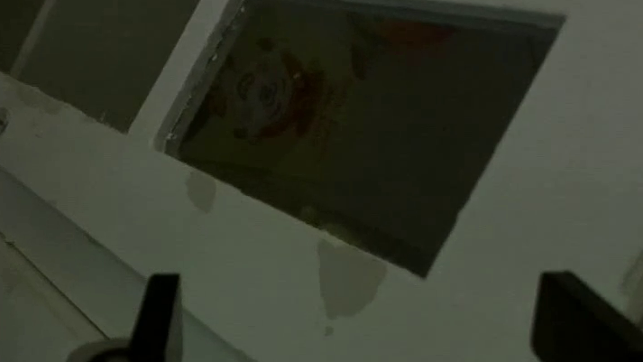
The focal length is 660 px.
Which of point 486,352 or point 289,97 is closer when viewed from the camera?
point 486,352

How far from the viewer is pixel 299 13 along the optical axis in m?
0.40

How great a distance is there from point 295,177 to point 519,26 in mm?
226

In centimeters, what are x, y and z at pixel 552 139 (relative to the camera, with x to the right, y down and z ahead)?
(7.6, -1.4, 23.4)

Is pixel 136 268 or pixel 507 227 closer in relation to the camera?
pixel 507 227

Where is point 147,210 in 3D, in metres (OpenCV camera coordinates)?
(-0.091, 0.016, 0.337)

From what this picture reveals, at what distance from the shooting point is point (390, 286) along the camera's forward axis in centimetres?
24.5

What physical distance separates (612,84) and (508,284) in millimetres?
74

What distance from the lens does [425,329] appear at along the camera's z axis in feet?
0.76

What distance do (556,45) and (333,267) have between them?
0.372 ft

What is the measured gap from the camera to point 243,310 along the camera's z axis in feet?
0.91

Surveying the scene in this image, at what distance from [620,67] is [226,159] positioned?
0.854 ft

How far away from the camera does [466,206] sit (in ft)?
0.79

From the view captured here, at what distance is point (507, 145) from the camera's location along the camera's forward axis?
0.24 metres

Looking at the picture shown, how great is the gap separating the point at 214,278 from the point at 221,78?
15.9cm

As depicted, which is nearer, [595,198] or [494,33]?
[595,198]

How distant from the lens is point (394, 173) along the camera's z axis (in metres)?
0.43

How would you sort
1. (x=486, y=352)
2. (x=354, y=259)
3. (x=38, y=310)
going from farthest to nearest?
(x=38, y=310), (x=354, y=259), (x=486, y=352)

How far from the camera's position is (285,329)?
0.26 metres

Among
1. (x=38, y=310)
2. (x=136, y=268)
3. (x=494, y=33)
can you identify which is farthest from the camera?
(x=38, y=310)

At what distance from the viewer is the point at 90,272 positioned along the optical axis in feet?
1.26

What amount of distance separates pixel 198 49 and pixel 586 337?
0.28 meters

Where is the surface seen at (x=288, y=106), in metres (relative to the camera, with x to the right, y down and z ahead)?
(-0.024, -0.051, 0.458)
